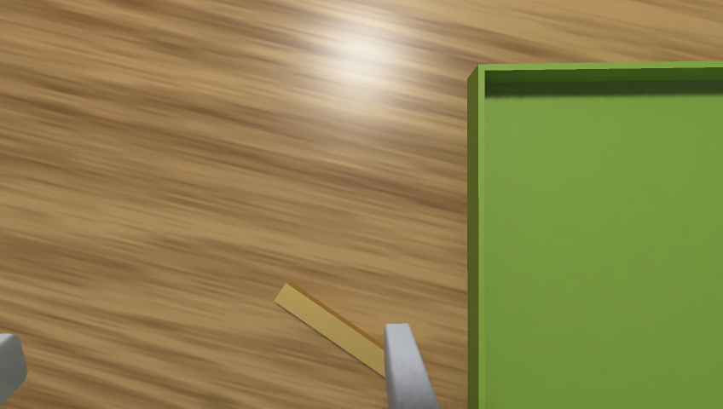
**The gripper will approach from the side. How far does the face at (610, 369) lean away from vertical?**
90°.

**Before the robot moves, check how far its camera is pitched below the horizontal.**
88°.

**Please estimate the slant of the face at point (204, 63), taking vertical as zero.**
90°.

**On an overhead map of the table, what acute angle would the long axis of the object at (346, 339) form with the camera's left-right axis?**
34°.

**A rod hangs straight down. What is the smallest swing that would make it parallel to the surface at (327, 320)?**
90°.

